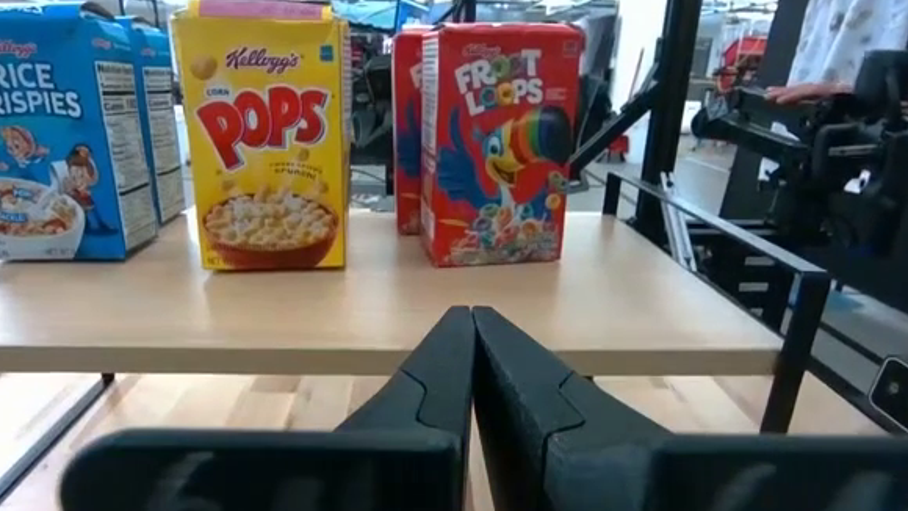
Estimate how far from the lens the blue box @ (35,60) is. Answer in mm. Just the number.
244
Tell me the actual length of the yellow cereal box @ (260,47). Answer in mm. Just the number.
129
Tell me how wide the yellow cereal box @ (260,47) is. Answer in mm. Just the number.
75
camera to the red box @ (500,68) distance pls
Answer in mm. Just the number.
249
